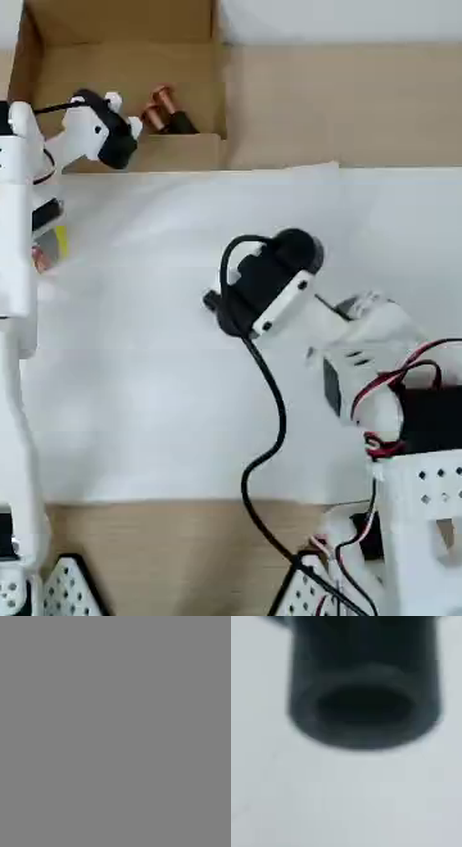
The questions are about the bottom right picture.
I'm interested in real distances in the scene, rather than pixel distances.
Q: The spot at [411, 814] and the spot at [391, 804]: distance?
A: 1.4 cm
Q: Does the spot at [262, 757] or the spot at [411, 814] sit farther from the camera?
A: The spot at [411, 814], I'd say.
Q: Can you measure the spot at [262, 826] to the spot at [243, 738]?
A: About 4.7 cm, straight-line.
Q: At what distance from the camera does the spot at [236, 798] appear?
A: That's 22.5 cm.
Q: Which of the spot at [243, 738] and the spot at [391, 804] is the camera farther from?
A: Farther: the spot at [391, 804]
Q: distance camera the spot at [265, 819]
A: It's about 23.1 cm away.
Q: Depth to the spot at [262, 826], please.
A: I'd say 23.1 cm.
